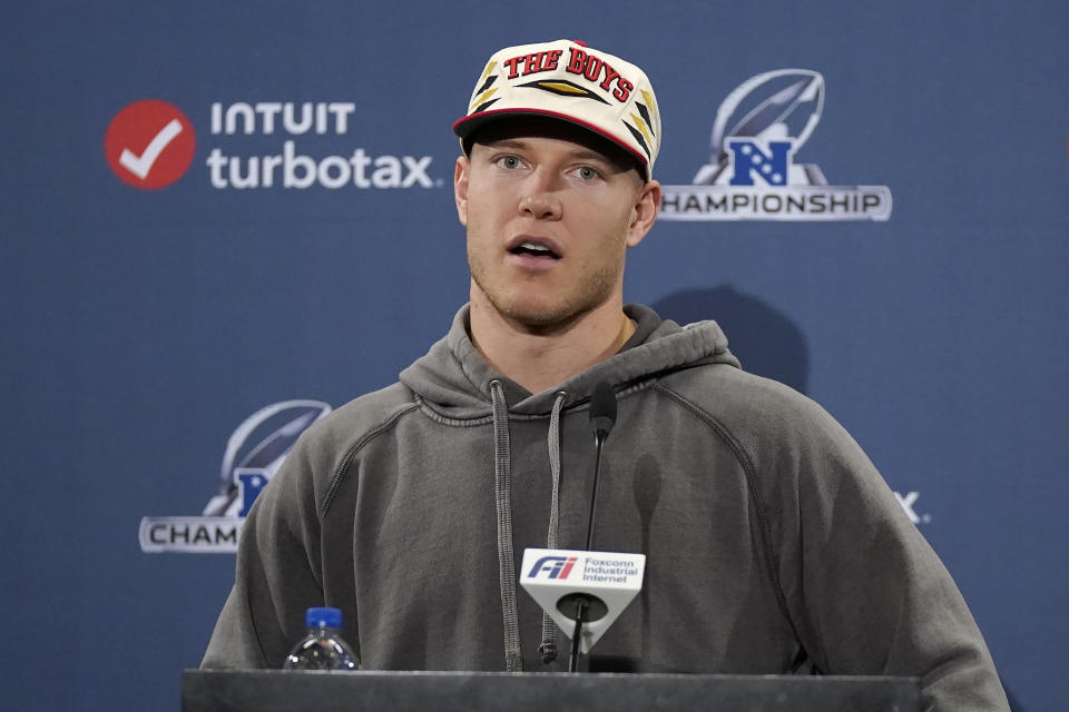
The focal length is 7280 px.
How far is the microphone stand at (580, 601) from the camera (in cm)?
571.3
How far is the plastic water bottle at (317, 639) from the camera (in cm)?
596.3
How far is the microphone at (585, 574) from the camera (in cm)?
570.0
